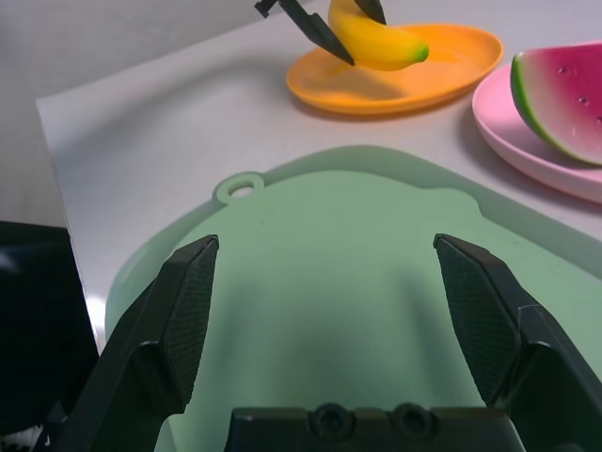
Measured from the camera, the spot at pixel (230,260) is 0.217 m away.
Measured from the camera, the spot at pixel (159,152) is 0.346 m away.
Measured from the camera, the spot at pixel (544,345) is 0.074 m away.
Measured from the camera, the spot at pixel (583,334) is 0.138 m away.
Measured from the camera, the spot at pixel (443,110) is 0.294 m away.
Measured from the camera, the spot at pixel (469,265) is 0.102 m away.
